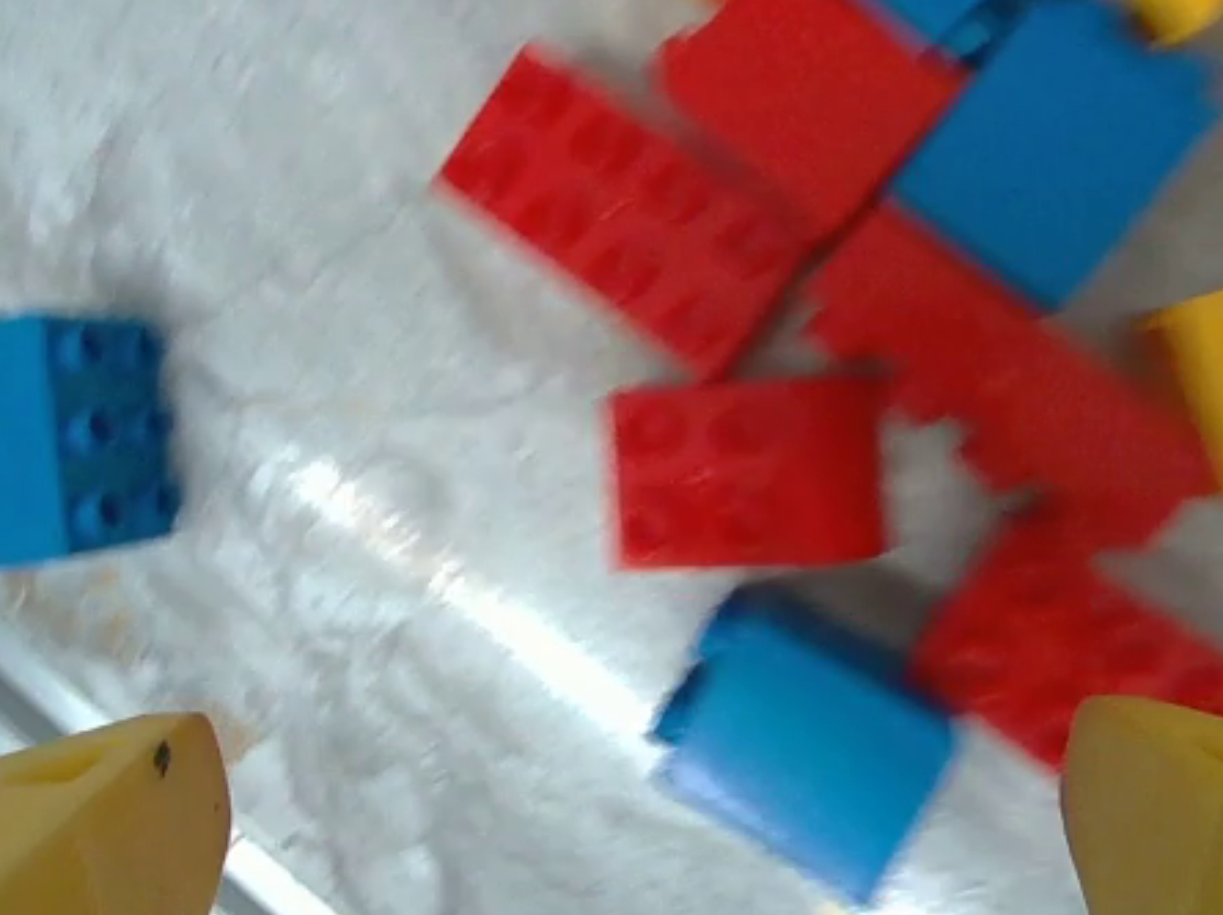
Would it be wrong to deny that the blue brick at (1064, 133) is to the left of the blue lego at (70, 421), from the camera's perspective? -> no
Reading the image from its top edge downward, does the blue lego at (70, 421) come before the blue brick at (1064, 133)? -> no
Someone sees this photo reflected in a mirror. Which half, left or right, should they look at to find the blue brick at (1064, 133)? -> left
If the camera panned left, would the blue lego at (70, 421)'s distance from the centre of the view grow? -> no
